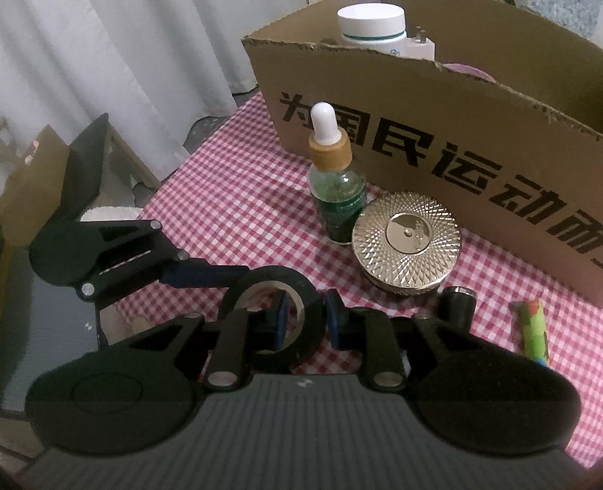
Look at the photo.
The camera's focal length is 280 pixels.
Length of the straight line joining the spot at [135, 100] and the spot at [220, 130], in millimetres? 817 millimetres.
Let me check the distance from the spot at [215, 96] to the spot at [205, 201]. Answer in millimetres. 1053 millimetres.
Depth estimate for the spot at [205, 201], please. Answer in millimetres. 236 millimetres.
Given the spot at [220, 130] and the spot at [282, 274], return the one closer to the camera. The spot at [282, 274].
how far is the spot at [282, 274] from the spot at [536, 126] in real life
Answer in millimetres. 143 millimetres.
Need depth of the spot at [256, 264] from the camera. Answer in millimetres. 195 millimetres.
